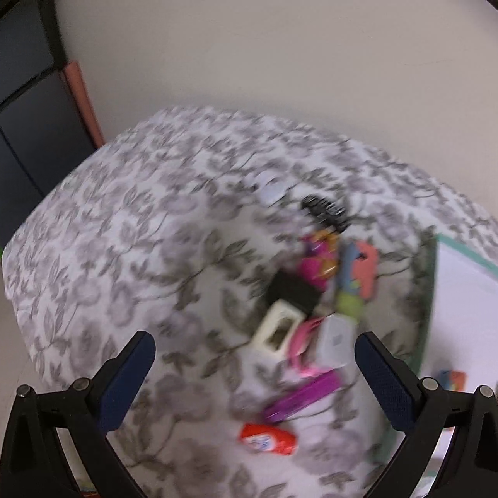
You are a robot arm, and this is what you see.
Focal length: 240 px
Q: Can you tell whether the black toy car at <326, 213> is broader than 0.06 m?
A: nope
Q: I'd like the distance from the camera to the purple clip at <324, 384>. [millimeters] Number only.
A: 197
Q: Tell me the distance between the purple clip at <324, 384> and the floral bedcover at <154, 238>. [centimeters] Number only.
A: 28.3
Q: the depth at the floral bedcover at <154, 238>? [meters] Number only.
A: 0.316
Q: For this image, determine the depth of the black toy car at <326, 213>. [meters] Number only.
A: 0.288
